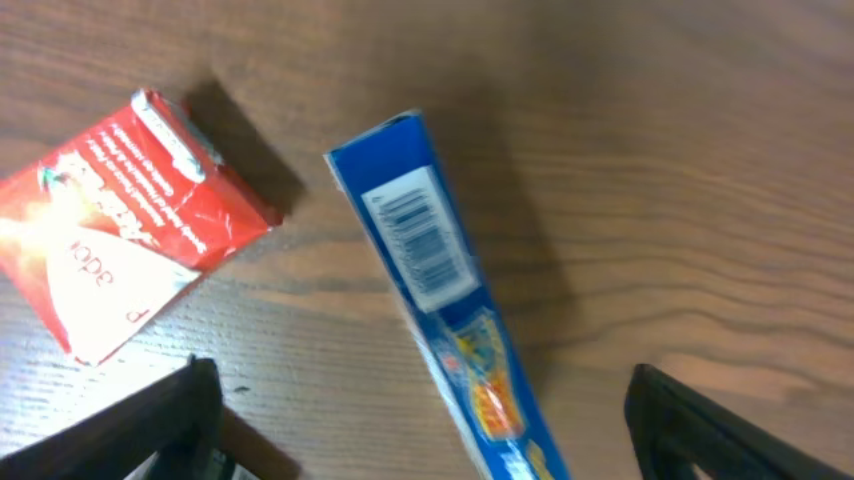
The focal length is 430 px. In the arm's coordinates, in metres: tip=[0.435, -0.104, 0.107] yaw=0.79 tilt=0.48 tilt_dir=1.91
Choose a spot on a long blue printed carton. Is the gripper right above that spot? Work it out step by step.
Long blue printed carton: pixel (383, 166)
Where the gripper would land: (369, 309)
Offset right in the image ≈ -0.007 m (measured in the arm's xy plane; from this camera angle, the point appears right of the landing spot)
Offset up in the image ≈ 0.052 m
Image right, in the arm's axes = (cos(yaw), sin(yaw)) = (cos(0.79), sin(0.79)) = (0.704, 0.710)
Image up, in the arm's axes = (-sin(yaw), cos(yaw)) = (-0.710, 0.704)
Move = offset right × image right + offset up × image up = -0.007 × (0.704, 0.710) + 0.052 × (-0.710, 0.704) = (-0.042, 0.032) m
Target = tip + move = (0.435, -0.104) + (-0.042, 0.032) = (0.393, -0.072) m
Length of the move = √((-0.042)² + 0.032²) = 0.053 m
Lined up (within 0.02 m)? 0.053 ≥ 0.02, so no
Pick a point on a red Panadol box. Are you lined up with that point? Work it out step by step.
Red Panadol box: pixel (128, 212)
Where the gripper would land: (369, 309)
Offset right in the image ≈ -0.092 m
Offset up in the image ≈ 0.043 m
Image right, in the arm's axes = (cos(yaw), sin(yaw)) = (cos(0.79), sin(0.79)) = (0.704, 0.710)
Image up, in the arm's axes = (-sin(yaw), cos(yaw)) = (-0.710, 0.704)
Move = offset right × image right + offset up × image up = -0.092 × (0.704, 0.710) + 0.043 × (-0.710, 0.704) = (-0.095, -0.035) m
Target = tip + move = (0.435, -0.104) + (-0.095, -0.035) = (0.340, -0.139) m
Length of the move = √((-0.095)² + (-0.035)²) = 0.101 m
Lined up (within 0.02 m)? 0.101 ≥ 0.02, so no
